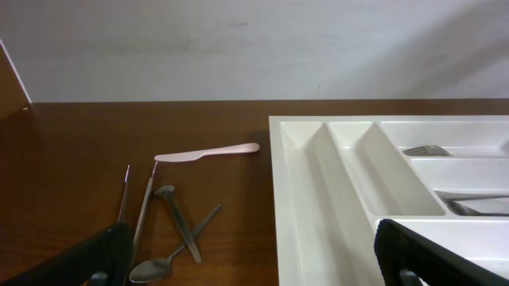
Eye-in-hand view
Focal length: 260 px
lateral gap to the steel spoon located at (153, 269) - left by 10.4 centimetres
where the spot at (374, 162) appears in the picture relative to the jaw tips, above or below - above
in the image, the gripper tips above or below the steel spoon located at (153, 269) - above
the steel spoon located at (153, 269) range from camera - 26.0 centimetres
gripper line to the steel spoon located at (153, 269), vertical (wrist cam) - down by 15.7 centimetres
